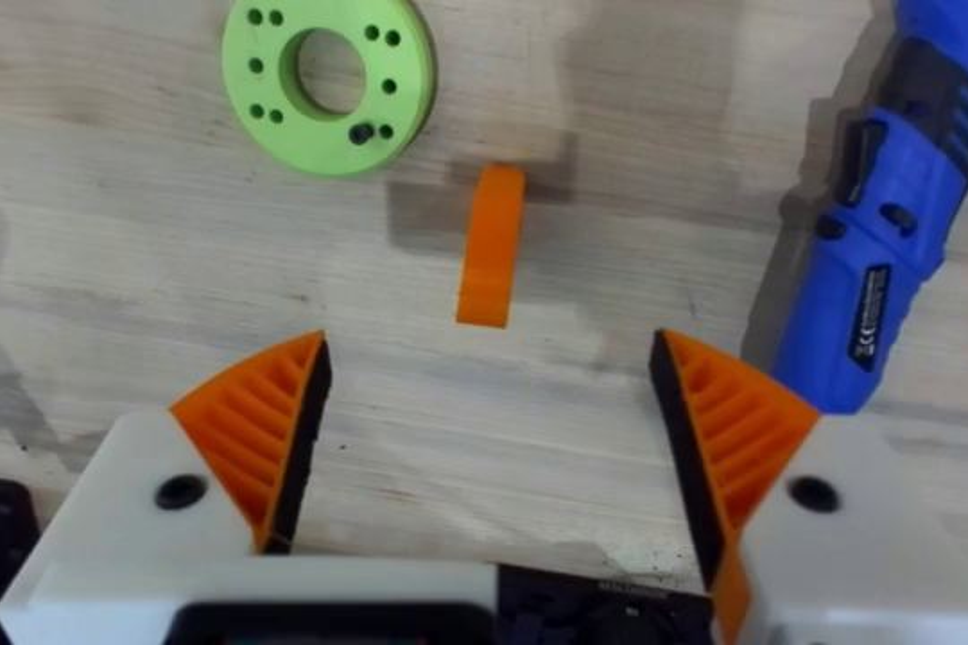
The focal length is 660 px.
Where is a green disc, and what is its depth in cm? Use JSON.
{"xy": [327, 142], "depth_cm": 28.9}
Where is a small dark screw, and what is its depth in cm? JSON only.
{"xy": [814, 493], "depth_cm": 9.9}
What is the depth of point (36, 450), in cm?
41.1
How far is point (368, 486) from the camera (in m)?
0.40
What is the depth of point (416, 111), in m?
0.28
